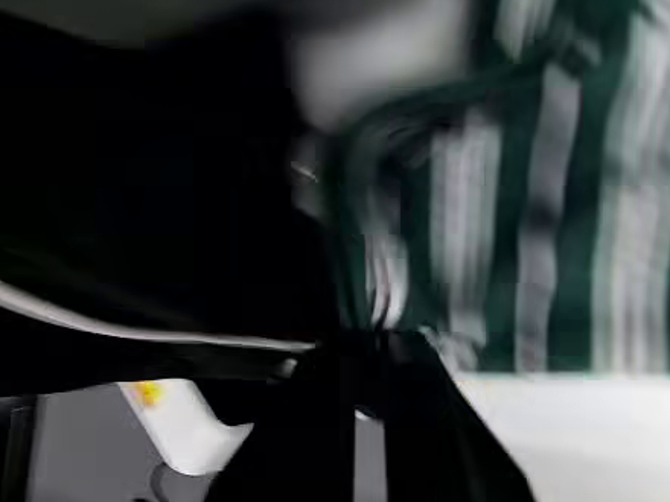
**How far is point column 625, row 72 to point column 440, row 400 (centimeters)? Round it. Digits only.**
15

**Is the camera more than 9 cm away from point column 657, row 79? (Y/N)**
Y

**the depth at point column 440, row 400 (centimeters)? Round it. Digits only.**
7

